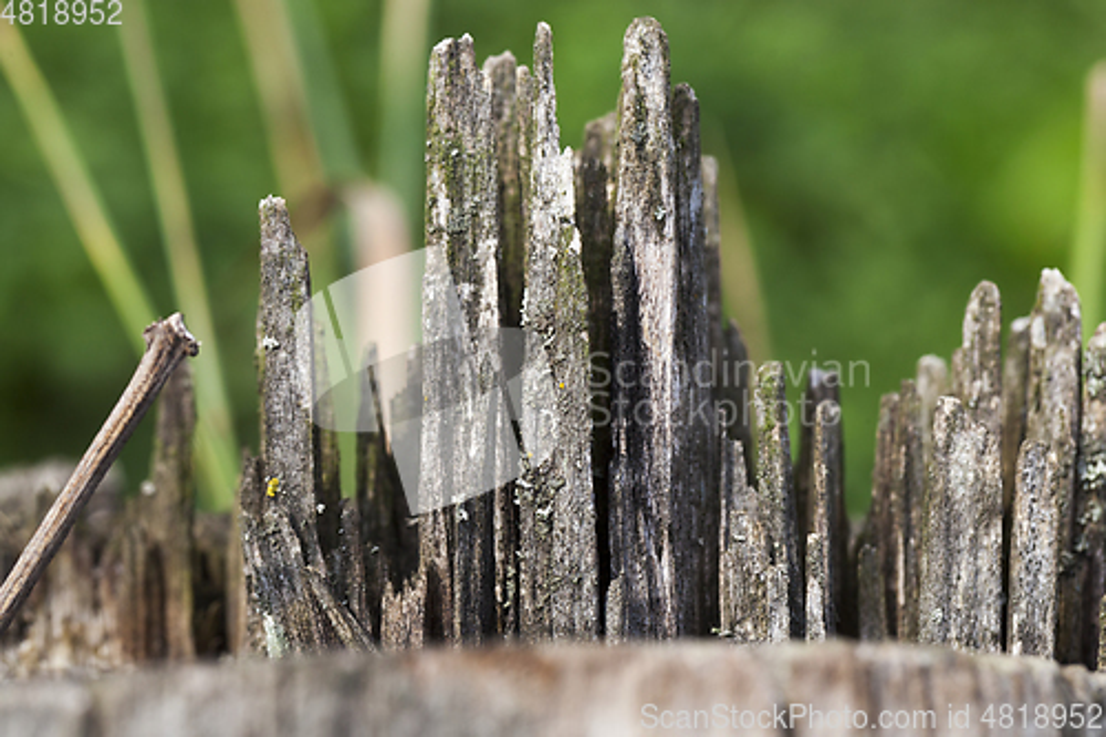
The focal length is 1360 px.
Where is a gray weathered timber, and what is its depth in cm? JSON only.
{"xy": [642, 346], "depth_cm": 21.5}
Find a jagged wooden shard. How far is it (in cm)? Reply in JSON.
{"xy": [554, 392], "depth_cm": 20.8}
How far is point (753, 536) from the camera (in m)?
0.21
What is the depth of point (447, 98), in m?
0.21
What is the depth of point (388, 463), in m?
0.23
